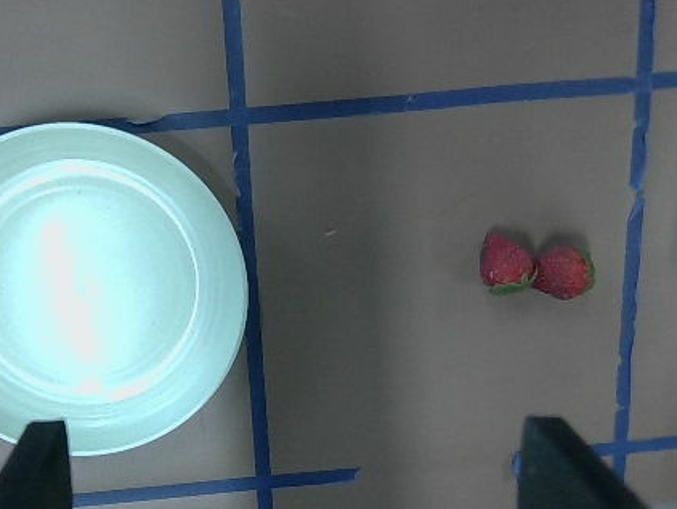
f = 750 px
- Is the red strawberry at (506, 262) located on the left relative to the gripper in this image? Yes or no?
- no
- From the tips of the fingers, how far forward along the approach axis is the plate at (74, 281)? Use millimetres. Roughly is fine. Don't use digits.
- two hundred eighty-three millimetres
- how much further does the gripper need to advance to be level with the red strawberry at (506, 262)
Use millimetres. Roughly is fine. Don't use digits.
- two hundred eighty-three millimetres
- Does the plate at (74, 281) appear on the left or right relative to the tool tip?
- left
